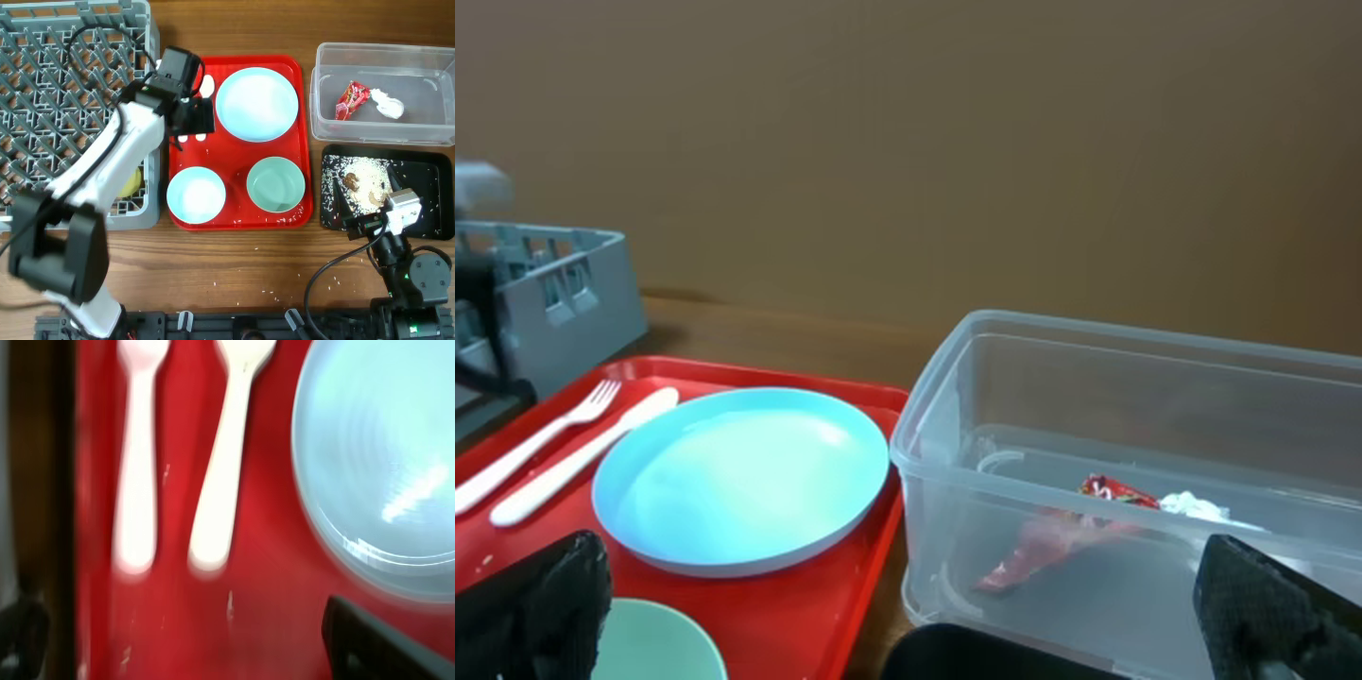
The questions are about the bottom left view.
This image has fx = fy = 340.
### How far must the end effector travel sideways and vertically to aim directly at the white fork located at (x=136, y=465)? (in inches)
Centering the claw on the white fork located at (x=136, y=465) means moving it 1.0 in left and 0.4 in up.

### In the wrist camera, up or down from the end effector centerline, how far is the blue plate located at (x=413, y=444)? (in inches)
Viewed through the wrist-mounted camera, the blue plate located at (x=413, y=444) is displaced vertically from the gripper's boresight by 0.6 in up.

### Looking at the image, how far left or right of the fingertips is the blue plate located at (x=413, y=444)? (in inches)
Lining my fingers up with the blue plate located at (x=413, y=444) takes a sideways move of 5.2 in right.

